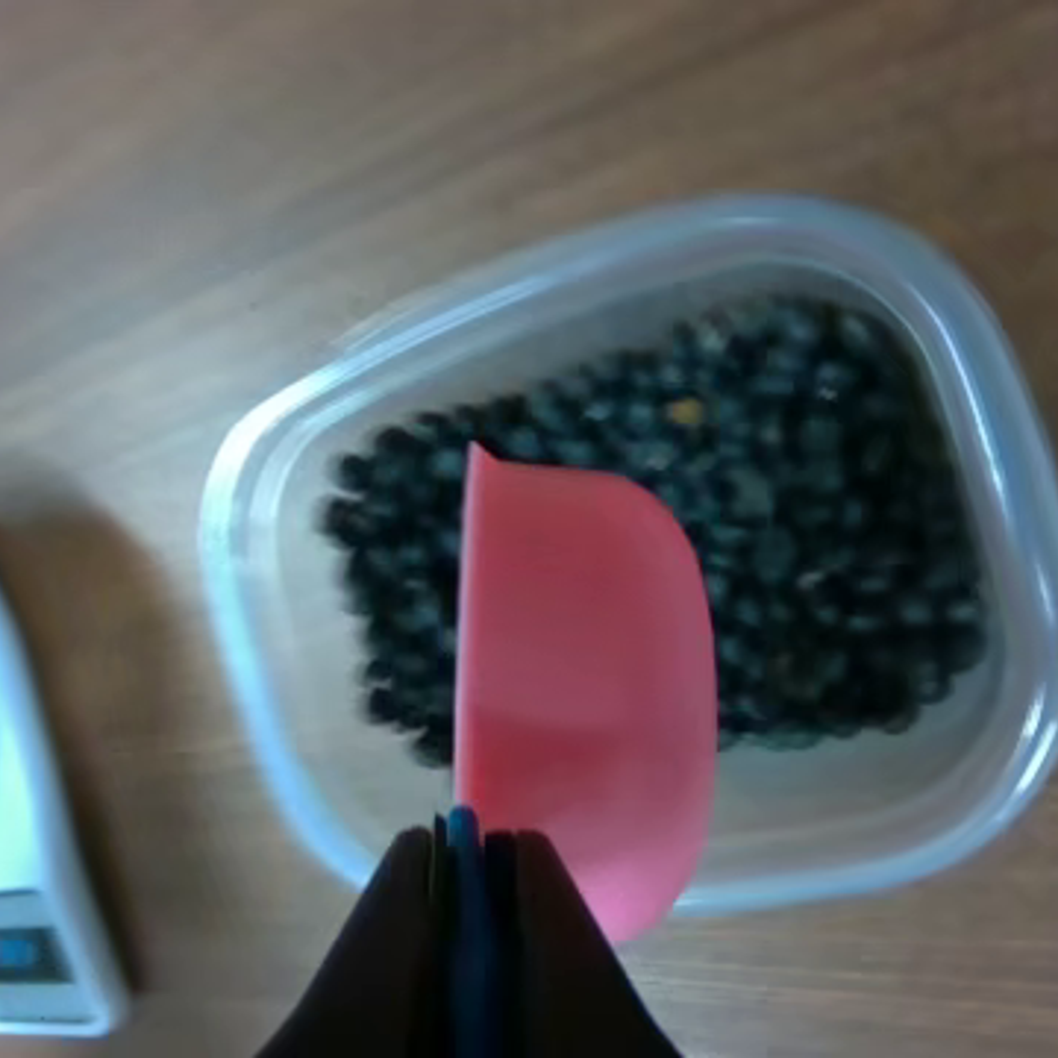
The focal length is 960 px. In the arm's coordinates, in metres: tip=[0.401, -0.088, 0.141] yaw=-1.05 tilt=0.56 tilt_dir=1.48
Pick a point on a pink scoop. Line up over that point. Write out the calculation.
Pink scoop: at (586, 630)
Where the gripper would land: (568, 789)
Offset right in the picture ≈ -0.003 m
Offset up in the picture ≈ 0.018 m
Picture right, in the arm's axes = (cos(yaw), sin(yaw)) = (cos(-1.05), sin(-1.05)) = (0.498, -0.867)
Picture up, in the arm's axes = (-sin(yaw), cos(yaw)) = (0.867, 0.498)
Move = offset right × picture right + offset up × picture up = -0.003 × (0.498, -0.867) + 0.018 × (0.867, 0.498) = (0.014, 0.012) m
Goal = tip + move = (0.401, -0.088) + (0.014, 0.012) = (0.415, -0.076) m
Length of the move = √(0.014² + 0.012²) = 0.018 m
Lined up before moving (within 0.02 m)? 0.018 < 0.02, so yes
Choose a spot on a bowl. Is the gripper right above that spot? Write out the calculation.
Bowl: at (833, 833)
Where the gripper would land: (568, 789)
Offset right in the picture ≈ 0.025 m
Offset up in the picture ≈ -0.026 m
Picture right, in the arm's axes = (cos(yaw), sin(yaw)) = (cos(-1.05), sin(-1.05)) = (0.498, -0.867)
Picture up, in the arm's axes = (-sin(yaw), cos(yaw)) = (0.867, 0.498)
Move = offset right × picture right + offset up × picture up = 0.025 × (0.498, -0.867) + (-0.026) × (0.867, 0.498) = (-0.010, -0.035) m
Goal = tip + move = (0.401, -0.088) + (-0.010, -0.035) = (0.391, -0.123) m
Length of the move = √((-0.010)² + (-0.035)²) = 0.036 m
Lined up (within 0.02 m)? 0.036 ≥ 0.02, so no
